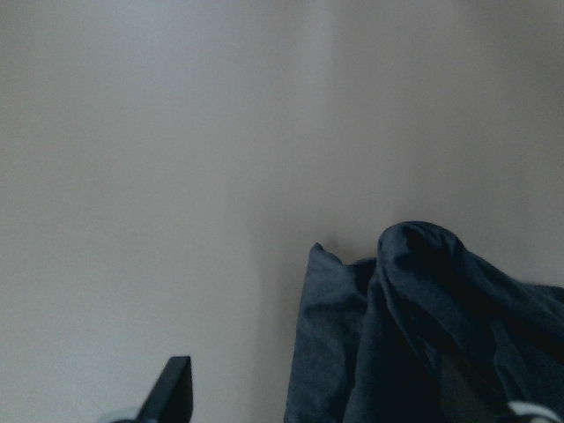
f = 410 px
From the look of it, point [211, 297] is 26.4cm from the camera.
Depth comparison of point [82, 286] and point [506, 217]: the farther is point [506, 217].
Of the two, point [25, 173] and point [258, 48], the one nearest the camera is point [25, 173].
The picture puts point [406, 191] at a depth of 30.7cm.
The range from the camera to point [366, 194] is 30.3cm.
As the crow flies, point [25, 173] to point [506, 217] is 34.6cm.
